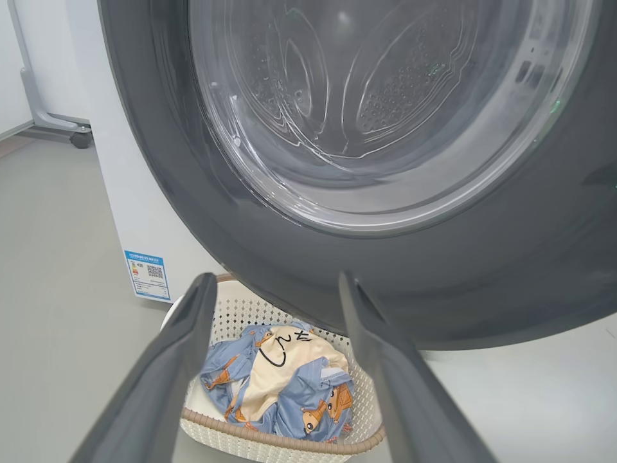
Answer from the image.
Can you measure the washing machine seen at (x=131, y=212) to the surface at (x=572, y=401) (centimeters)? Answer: approx. 79.0 centimeters
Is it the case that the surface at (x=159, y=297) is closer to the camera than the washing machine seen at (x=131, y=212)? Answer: no
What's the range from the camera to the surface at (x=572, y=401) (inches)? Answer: approx. 22.9 inches
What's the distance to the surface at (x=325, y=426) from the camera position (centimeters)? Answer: approx. 42.3 centimeters
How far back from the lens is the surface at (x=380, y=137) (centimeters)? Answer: approx. 39.4 centimeters
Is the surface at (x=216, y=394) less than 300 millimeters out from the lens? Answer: no
